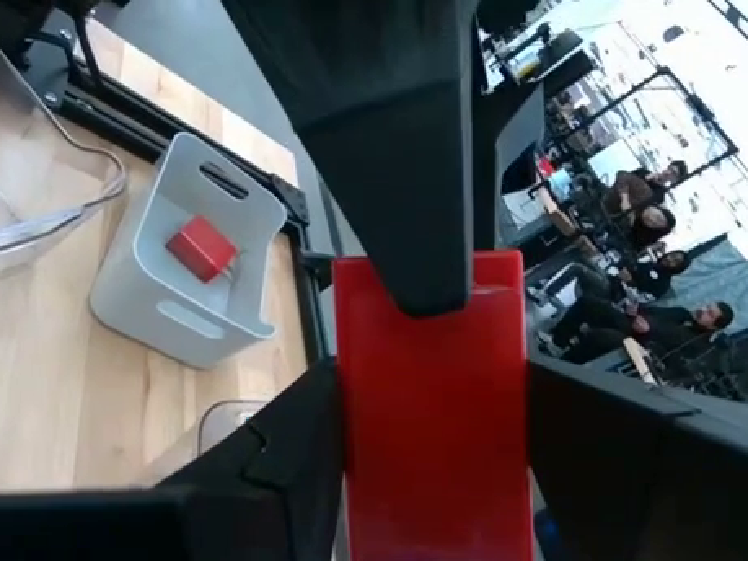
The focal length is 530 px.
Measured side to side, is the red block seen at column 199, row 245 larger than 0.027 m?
Yes
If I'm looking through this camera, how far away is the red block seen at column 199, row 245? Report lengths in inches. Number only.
20.5
